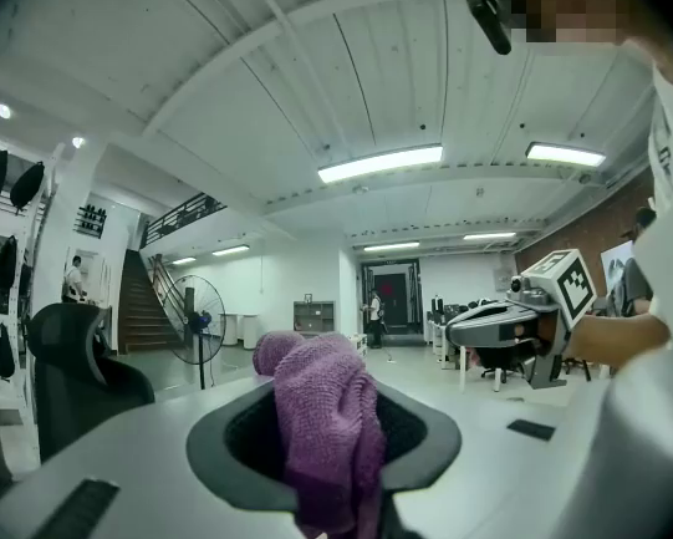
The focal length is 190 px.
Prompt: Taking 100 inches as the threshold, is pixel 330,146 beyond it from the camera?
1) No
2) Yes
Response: 1) No

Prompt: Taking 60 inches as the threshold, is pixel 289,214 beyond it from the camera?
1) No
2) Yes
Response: 2) Yes

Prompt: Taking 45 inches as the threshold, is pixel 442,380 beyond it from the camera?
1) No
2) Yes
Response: 2) Yes

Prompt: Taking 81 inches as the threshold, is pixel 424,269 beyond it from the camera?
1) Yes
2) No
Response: 1) Yes

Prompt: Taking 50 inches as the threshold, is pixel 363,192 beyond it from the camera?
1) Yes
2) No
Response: 1) Yes

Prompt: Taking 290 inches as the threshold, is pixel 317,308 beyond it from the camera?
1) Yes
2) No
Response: 2) No

